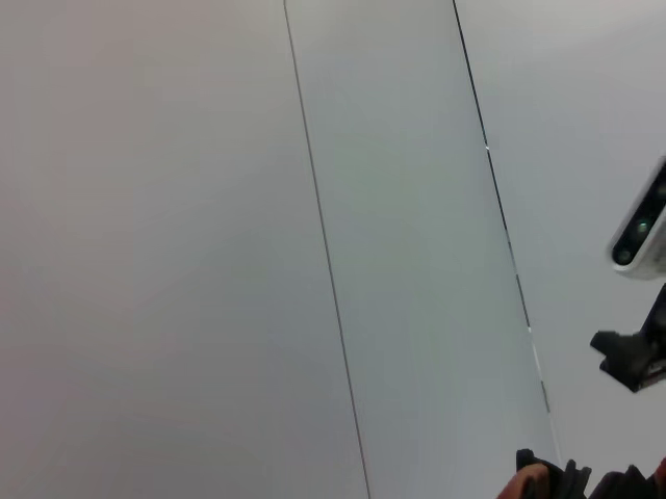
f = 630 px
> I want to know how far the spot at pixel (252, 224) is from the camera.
Roughly 51.1 centimetres.
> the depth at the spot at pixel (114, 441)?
Roughly 38.7 centimetres.
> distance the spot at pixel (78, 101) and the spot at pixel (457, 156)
Around 48.1 centimetres, point to point.
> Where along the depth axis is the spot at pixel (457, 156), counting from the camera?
Estimated at 77.9 centimetres.
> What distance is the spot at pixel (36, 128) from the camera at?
Approximately 39.9 centimetres.
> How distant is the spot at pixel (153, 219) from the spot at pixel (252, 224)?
Roughly 9.0 centimetres.
